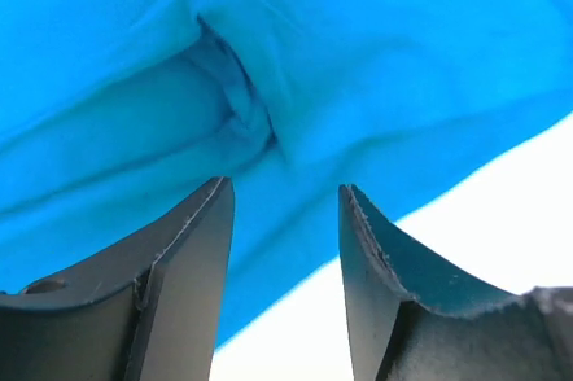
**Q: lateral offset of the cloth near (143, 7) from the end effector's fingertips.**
5.2 centimeters to the left.

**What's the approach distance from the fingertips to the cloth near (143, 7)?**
6.7 centimeters.

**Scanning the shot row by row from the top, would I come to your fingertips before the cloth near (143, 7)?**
No.

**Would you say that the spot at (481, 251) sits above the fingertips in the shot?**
No.

